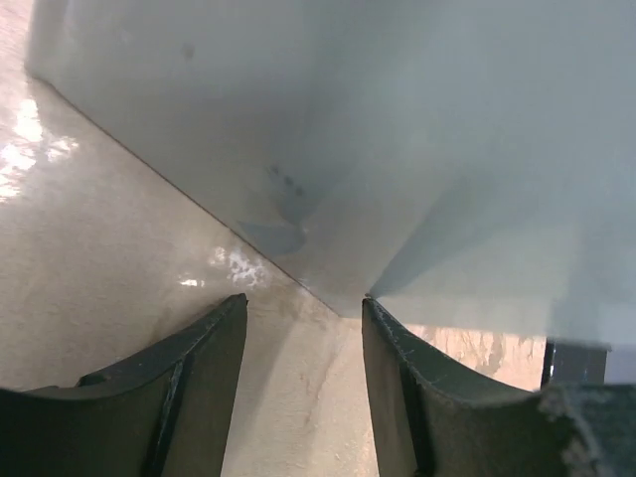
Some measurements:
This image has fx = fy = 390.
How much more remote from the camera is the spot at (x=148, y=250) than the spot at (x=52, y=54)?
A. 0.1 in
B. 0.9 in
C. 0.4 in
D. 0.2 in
B
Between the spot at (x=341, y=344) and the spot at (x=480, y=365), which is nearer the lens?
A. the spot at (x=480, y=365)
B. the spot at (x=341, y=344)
B
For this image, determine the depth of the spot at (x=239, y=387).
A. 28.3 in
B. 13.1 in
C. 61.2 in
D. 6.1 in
D
